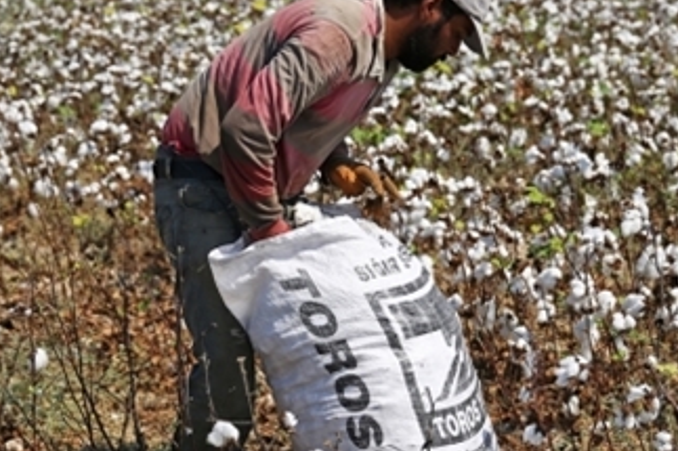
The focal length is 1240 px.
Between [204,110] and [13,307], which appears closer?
[204,110]

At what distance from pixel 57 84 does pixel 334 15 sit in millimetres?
5360

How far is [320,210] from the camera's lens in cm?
358

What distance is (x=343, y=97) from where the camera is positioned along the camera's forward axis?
3.25 meters

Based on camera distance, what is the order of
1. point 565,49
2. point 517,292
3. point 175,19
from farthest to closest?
1. point 175,19
2. point 565,49
3. point 517,292

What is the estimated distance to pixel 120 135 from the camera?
636cm

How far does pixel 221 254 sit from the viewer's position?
3225 millimetres

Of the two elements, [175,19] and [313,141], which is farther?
[175,19]

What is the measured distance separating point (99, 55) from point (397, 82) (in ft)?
8.47

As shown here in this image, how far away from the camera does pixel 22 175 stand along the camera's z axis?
260 inches

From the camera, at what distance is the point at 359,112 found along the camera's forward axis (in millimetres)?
3360

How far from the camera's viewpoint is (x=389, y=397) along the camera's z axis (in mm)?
3165

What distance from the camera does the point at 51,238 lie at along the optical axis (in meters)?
5.55

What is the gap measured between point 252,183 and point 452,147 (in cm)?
359

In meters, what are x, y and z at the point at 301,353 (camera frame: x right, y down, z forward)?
(-0.10, 0.33, 3.21)

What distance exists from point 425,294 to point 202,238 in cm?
62

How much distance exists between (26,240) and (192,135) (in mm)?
2948

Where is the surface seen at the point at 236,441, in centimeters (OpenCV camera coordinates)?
(-25, 52, 294)

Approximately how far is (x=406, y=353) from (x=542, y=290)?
87cm

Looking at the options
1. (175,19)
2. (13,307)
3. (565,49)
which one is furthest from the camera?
(175,19)

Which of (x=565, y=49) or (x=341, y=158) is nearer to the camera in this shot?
(x=341, y=158)

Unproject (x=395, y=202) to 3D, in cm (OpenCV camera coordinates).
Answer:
(22, -9, 470)

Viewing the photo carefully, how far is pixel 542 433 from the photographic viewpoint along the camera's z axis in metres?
3.22
